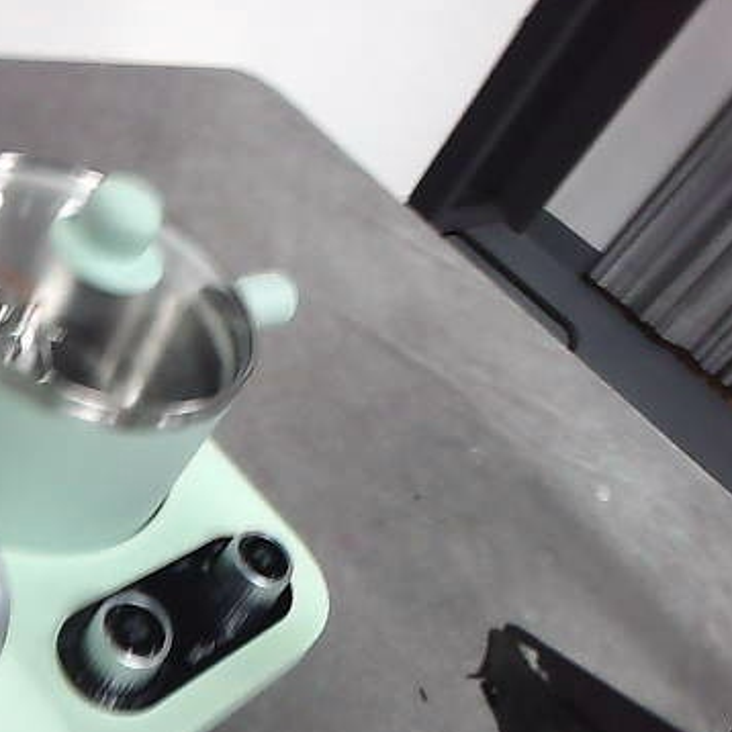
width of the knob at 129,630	4 centimetres.
